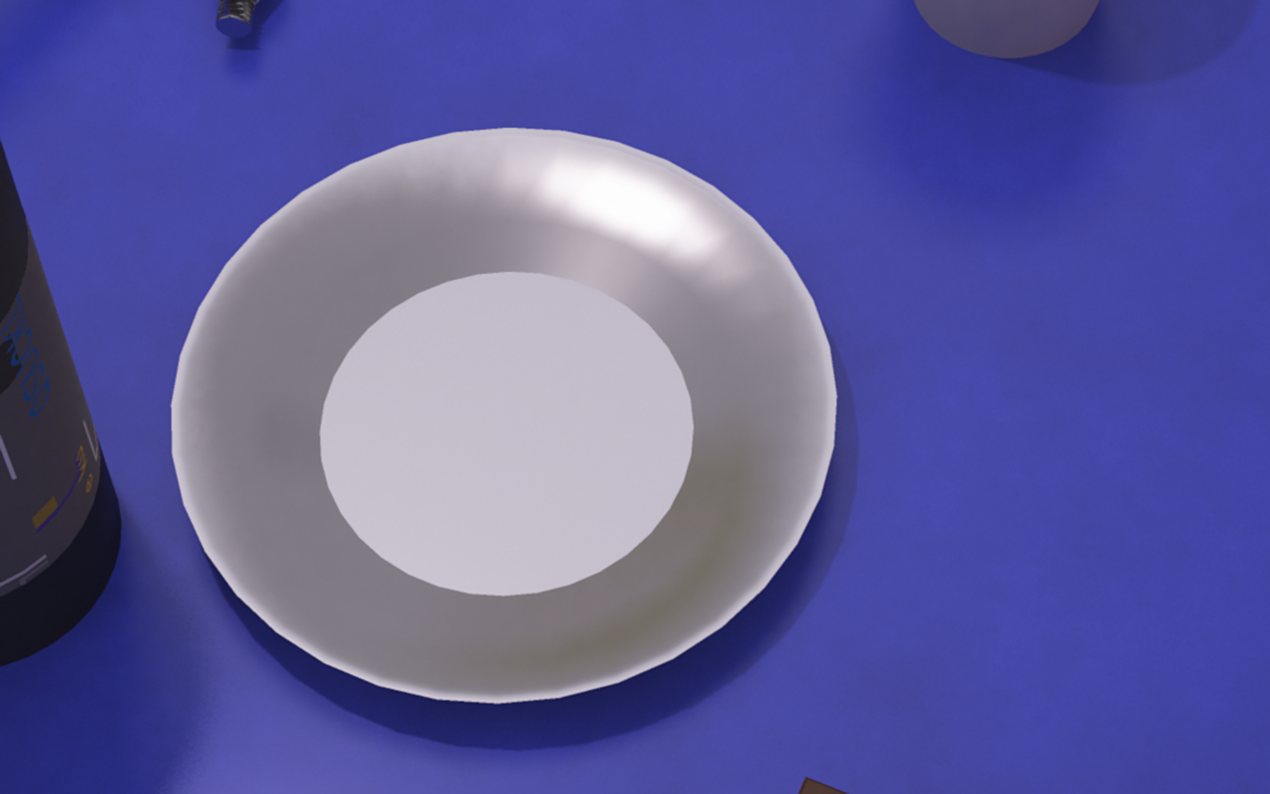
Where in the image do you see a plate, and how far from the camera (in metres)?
(503, 415), 0.981 metres

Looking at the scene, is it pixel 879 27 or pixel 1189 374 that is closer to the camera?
pixel 1189 374

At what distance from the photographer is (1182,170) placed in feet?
3.370

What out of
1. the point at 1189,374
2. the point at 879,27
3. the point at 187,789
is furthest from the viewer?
the point at 879,27

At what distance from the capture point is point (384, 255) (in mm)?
1004

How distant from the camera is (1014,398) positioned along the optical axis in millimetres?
985

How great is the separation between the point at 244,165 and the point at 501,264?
0.094 m

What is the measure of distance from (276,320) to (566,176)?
0.334ft

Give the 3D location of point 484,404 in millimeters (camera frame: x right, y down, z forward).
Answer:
(-46, 2, 983)

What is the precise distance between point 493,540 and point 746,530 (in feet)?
0.250

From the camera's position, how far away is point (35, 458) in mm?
875

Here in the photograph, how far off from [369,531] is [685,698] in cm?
10.8

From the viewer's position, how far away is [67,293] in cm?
101.1

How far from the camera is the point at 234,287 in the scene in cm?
98.8

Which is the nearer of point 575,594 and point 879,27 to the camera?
point 575,594

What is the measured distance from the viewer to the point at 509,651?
0.930 m

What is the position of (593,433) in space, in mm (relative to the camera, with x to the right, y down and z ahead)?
(-13, 11, 977)

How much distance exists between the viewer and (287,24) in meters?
1.063
